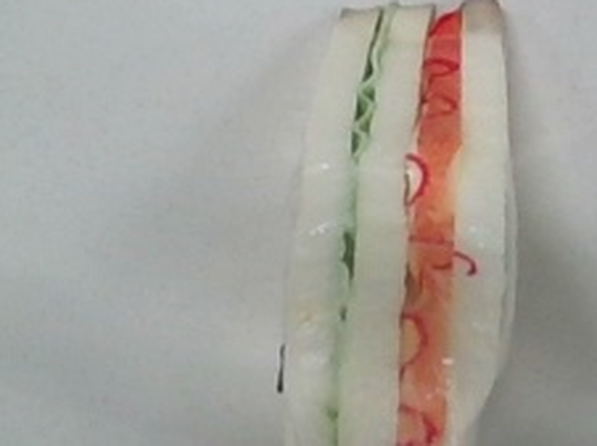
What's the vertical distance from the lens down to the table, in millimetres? Roughly 300 mm.
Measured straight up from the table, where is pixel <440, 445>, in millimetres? Roughly 98 mm.
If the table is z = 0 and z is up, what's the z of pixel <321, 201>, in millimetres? Roughly 68 mm.
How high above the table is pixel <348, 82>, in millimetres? Roughly 33 mm.
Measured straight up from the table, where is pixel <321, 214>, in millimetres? Roughly 71 mm.
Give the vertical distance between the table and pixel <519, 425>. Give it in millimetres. Roughly 0 mm.
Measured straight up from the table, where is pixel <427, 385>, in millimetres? Roughly 93 mm.
